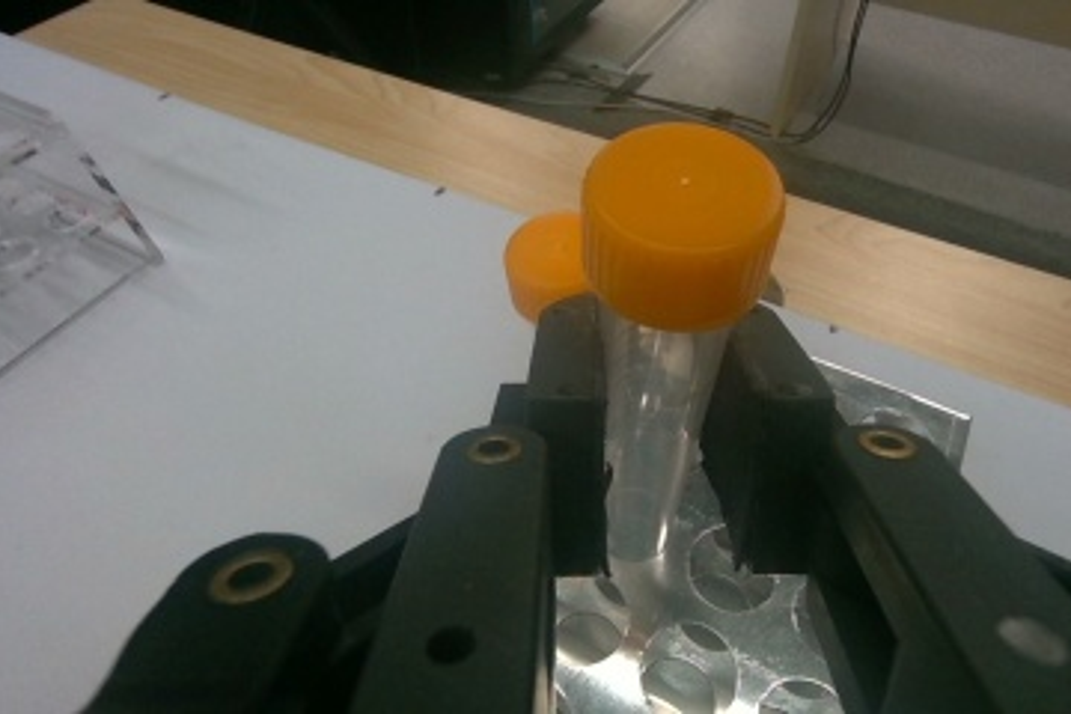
Prompt: How wide is the orange cap at (x=682, y=197), for grasping purposes in centimetres?
Response: It measures about 1.8 cm.

Prompt: how far away is the orange cap at (x=682, y=197) from the camera in this shot
(in centimetres)
Response: 5.9 cm from the camera.

